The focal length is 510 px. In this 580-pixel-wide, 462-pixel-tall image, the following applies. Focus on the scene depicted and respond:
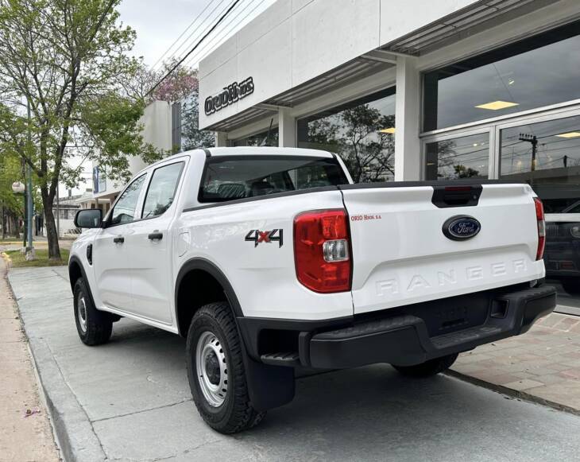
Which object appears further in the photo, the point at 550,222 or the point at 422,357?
the point at 550,222

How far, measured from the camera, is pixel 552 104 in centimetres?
634

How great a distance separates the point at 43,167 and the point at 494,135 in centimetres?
1455

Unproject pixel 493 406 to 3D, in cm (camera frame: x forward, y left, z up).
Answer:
(375, -149, -128)

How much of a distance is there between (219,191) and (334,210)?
178 centimetres

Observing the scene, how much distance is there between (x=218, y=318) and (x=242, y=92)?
31.4ft

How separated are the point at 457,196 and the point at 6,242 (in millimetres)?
42797

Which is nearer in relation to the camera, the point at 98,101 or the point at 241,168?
the point at 241,168

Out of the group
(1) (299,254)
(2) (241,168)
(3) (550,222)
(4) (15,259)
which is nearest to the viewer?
(1) (299,254)

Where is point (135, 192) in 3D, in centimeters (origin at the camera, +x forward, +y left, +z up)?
(507, 152, 38)

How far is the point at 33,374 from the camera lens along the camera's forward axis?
5.20 metres

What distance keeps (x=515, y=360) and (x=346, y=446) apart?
2.33 metres

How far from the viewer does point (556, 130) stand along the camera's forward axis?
6301 millimetres

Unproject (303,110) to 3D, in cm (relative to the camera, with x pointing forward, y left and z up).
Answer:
(1135, -31, 265)

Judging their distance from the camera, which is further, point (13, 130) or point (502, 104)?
point (13, 130)

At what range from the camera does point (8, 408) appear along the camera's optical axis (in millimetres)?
4230

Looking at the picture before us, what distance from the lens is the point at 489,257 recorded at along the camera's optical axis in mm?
3146

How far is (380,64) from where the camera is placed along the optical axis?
28.3 ft

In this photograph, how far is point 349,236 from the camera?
260cm

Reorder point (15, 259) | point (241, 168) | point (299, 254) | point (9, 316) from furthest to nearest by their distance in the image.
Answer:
point (15, 259)
point (9, 316)
point (241, 168)
point (299, 254)

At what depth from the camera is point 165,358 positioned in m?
5.38

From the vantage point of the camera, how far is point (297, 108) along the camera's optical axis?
11531 millimetres

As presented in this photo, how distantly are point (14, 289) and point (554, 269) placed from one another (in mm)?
10820
